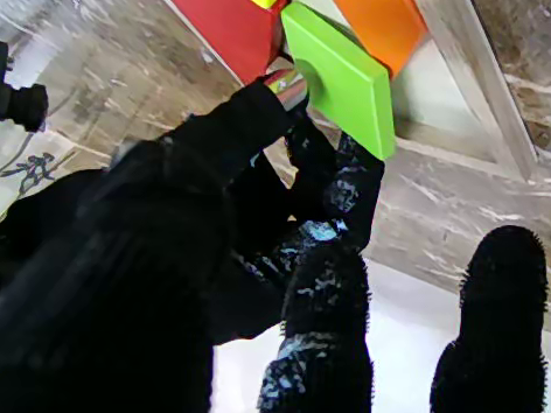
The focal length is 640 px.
nearest pick (the point at (214, 74), the point at (464, 74)) - The point at (464, 74)
dist the point at (5, 277) to the point at (537, 6) - 19 cm
far object the point at (537, 6) vs the point at (5, 277) - The point at (5, 277)
camera depth of the point at (544, 76) - 19 cm
the point at (500, 43) camera distance - 19 cm
the point at (228, 109) depth estimate - 23 cm
